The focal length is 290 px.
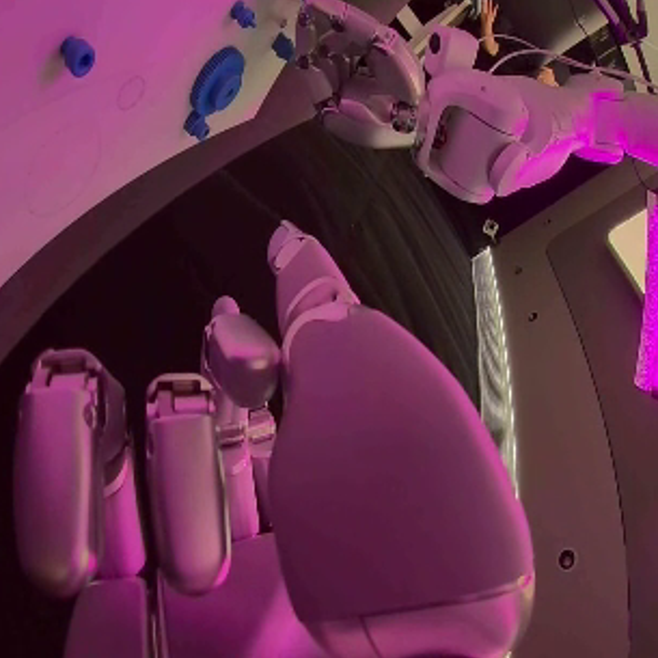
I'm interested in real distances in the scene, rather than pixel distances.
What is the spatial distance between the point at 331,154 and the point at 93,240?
124.3cm

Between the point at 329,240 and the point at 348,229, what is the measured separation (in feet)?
0.592

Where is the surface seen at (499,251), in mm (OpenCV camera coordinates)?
(1648, -620, 2530)

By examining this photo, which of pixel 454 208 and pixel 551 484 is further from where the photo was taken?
pixel 454 208

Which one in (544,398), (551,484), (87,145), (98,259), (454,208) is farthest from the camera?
(454,208)

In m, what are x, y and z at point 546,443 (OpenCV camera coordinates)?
(1.144, 0.446, 1.226)

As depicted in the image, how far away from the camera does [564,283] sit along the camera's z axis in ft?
5.659

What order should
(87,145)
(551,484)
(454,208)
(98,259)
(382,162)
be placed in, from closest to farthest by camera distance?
(87,145), (98,259), (551,484), (382,162), (454,208)

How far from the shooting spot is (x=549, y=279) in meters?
1.861

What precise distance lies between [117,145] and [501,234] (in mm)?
3189

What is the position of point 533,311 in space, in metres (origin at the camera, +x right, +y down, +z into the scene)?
(1.472, -0.124, 1.806)

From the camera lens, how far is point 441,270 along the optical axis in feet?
6.285

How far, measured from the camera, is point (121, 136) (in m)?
0.170

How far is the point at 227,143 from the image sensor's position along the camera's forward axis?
392 millimetres

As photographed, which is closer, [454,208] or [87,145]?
[87,145]

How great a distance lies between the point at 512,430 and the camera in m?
1.417

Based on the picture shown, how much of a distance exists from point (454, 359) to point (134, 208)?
1646 millimetres

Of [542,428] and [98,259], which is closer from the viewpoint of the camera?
[98,259]

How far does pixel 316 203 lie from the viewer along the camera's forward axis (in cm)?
105.9

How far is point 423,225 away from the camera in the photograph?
6.496 ft

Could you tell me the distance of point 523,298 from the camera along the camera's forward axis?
6.395 ft

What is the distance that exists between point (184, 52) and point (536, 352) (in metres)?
2.044

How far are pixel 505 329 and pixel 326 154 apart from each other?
1573 mm
